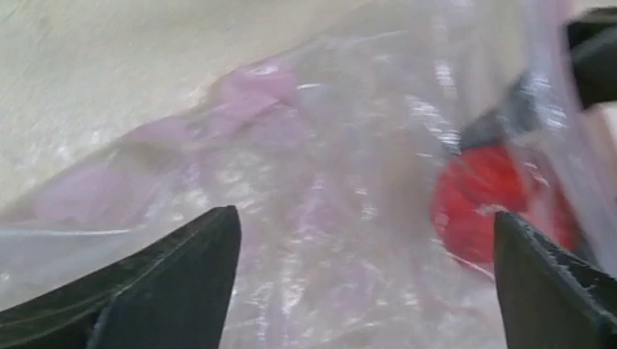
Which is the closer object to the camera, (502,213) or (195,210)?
(502,213)

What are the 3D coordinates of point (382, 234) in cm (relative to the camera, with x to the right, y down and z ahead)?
(3.7, 3.0, 28.0)

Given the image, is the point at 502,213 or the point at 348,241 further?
the point at 348,241

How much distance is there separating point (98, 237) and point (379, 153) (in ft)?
0.433

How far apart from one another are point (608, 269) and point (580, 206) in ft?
0.078

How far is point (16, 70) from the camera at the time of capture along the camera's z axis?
213 millimetres

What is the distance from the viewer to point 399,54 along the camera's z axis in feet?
0.955

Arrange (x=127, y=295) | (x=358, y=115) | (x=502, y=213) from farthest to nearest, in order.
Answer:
(x=358, y=115) → (x=502, y=213) → (x=127, y=295)

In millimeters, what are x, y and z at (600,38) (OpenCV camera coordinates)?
(84, -39, 148)

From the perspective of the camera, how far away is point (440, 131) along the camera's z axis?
0.959ft

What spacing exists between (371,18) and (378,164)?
7.8 centimetres

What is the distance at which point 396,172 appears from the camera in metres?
0.285

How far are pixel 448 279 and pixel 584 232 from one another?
0.125 metres

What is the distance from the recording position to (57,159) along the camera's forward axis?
0.218 metres

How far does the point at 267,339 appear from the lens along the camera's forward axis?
0.816 feet

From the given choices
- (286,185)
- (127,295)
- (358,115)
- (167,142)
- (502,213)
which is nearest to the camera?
(127,295)

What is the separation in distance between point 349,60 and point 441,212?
0.310 ft

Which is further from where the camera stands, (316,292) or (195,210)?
(316,292)

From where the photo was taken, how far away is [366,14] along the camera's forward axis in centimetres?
28.7

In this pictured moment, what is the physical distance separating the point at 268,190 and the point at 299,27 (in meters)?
0.080

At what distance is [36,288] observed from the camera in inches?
8.36

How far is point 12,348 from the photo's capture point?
68 mm

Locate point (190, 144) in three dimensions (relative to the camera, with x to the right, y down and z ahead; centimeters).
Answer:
(-4.8, -1.3, 24.0)
